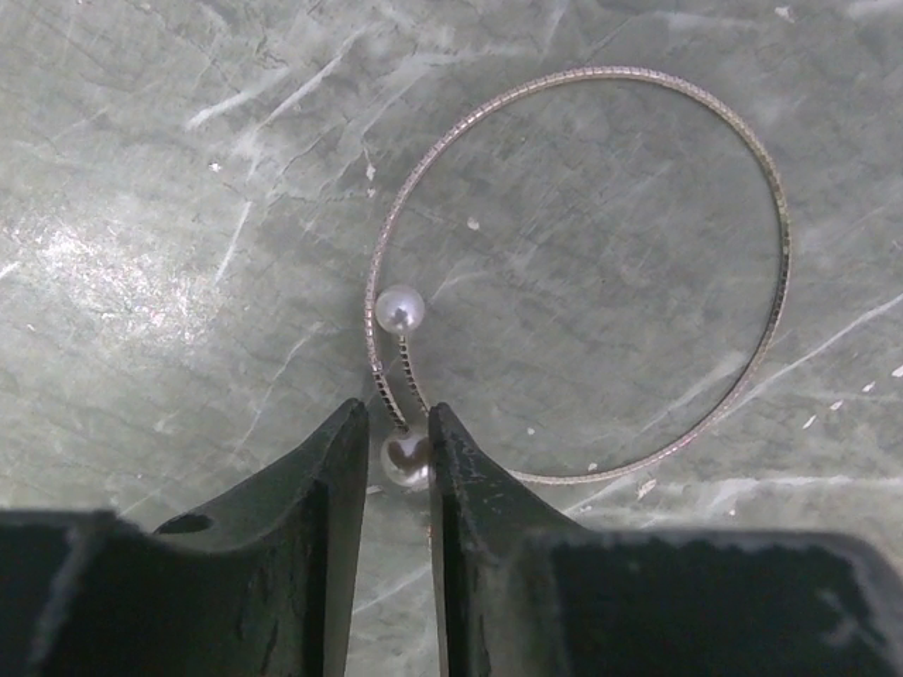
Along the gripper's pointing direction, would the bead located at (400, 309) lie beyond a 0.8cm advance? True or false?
True.
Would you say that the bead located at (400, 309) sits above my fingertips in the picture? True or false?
True.
